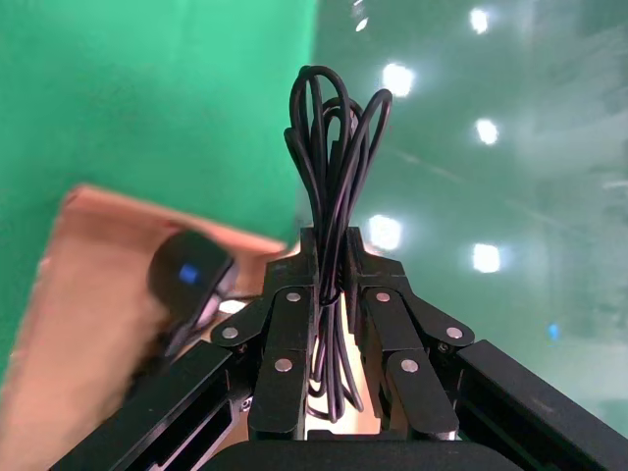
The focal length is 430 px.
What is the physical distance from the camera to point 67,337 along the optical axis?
311 mm

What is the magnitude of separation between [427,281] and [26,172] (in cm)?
47.2

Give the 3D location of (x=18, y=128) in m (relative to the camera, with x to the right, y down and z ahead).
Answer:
(-0.224, -0.081, 0.317)

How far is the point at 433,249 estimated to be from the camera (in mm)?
602

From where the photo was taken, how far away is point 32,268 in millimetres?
311

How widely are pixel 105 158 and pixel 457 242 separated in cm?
49.0

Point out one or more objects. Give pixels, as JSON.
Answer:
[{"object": "power cord", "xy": [335, 147]}]

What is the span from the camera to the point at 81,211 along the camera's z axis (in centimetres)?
32.4

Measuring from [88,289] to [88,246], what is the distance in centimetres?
3.3

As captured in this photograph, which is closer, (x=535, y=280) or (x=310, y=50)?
(x=310, y=50)

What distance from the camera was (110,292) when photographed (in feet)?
1.093

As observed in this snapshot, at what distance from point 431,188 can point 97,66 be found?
44.2 centimetres

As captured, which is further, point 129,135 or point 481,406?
point 129,135

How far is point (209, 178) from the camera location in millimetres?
408

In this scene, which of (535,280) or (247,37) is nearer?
(247,37)

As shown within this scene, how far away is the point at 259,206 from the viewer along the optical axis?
43.7 cm

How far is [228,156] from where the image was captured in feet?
1.388

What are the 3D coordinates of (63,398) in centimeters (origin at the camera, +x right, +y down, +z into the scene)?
(-18.3, 11.9, 30.5)
